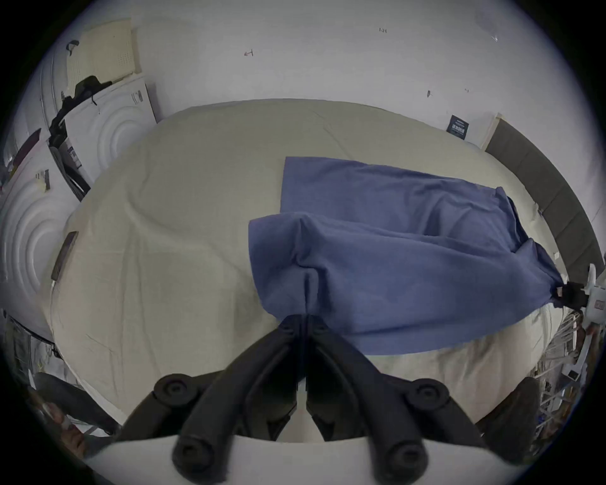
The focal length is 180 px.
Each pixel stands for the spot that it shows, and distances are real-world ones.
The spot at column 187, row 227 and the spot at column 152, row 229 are 7.2cm apart.
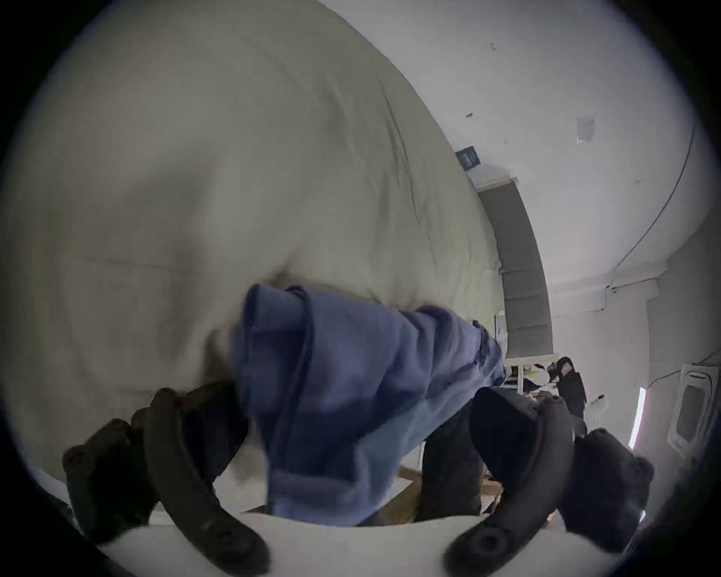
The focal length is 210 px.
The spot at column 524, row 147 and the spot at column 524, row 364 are 132.0cm apart.
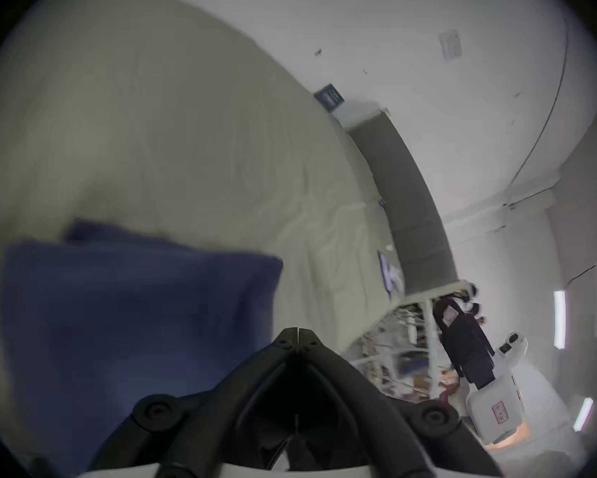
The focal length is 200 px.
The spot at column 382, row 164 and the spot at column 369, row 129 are 27.3cm apart.
